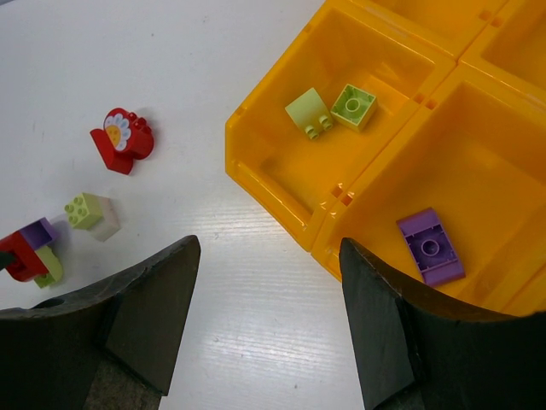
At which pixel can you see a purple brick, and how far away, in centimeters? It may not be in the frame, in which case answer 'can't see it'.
(431, 246), 26.5 cm
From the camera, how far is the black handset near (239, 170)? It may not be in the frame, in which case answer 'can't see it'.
can't see it
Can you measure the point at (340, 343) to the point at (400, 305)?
About 24.7 cm
